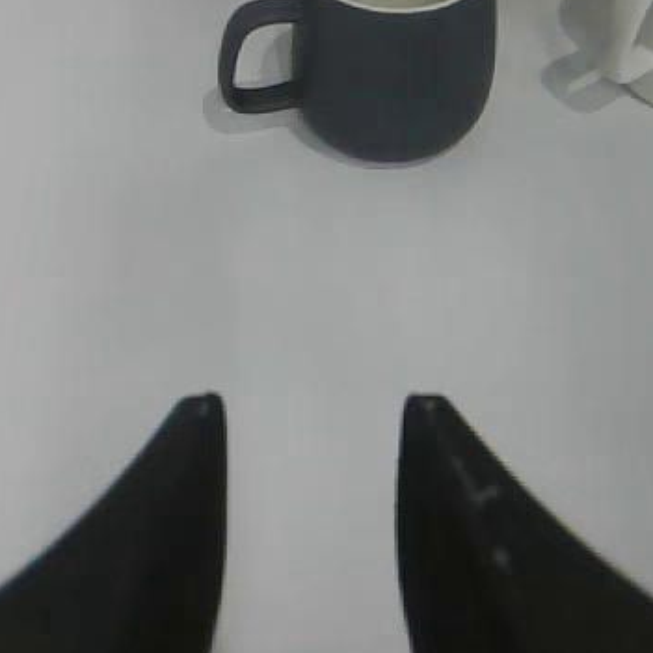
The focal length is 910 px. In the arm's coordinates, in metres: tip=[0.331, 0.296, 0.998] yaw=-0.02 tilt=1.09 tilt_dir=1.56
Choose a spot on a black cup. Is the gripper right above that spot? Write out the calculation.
Black cup: at (399, 28)
Spot straight below the gripper: below the picture
Gap right in the picture ≈ 0.037 m
Gap up in the picture ≈ 0.230 m
Picture right, in the arm's axes = (cos(yaw), sin(yaw)) = (cos(-0.02), sin(-0.02)) = (1.000, -0.020)
Picture up, in the arm's axes = (-sin(yaw), cos(yaw)) = (0.020, 1.000)
Move = gap right × picture right + gap up × picture up = 0.037 × (1.000, -0.020) + 0.230 × (0.020, 1.000) = (0.042, 0.229) m
Goal = tip + move = (0.331, 0.296) + (0.042, 0.229) = (0.373, 0.525) m
Length of the move = √(0.042² + 0.229²) = 0.233 m
Lined up (within 0.02 m)? 0.233 ≥ 0.02, so no
